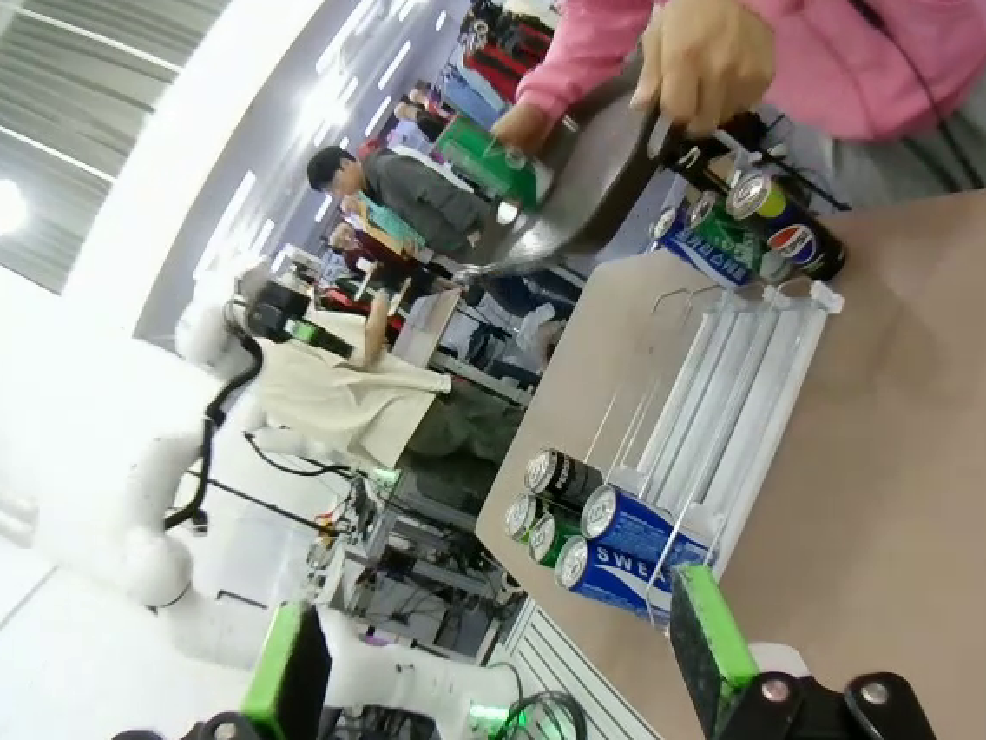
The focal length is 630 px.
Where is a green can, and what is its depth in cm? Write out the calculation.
Pixel: (552, 530)
Opposite edges: (534, 558), (565, 516)
Size in the image = √((565 − 534)² + (558 − 516)²) = 52 px
True size ≈ 5.3 cm
Distance = focal length × true size / size in the image = 630 × 5.3 / 52 = 64.2 cm
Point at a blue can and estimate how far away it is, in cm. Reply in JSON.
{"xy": [599, 574], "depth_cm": 55.4}
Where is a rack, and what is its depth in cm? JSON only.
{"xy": [696, 452], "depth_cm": 69.8}
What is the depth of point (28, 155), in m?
3.398
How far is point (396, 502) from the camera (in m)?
2.776
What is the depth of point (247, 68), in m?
3.952
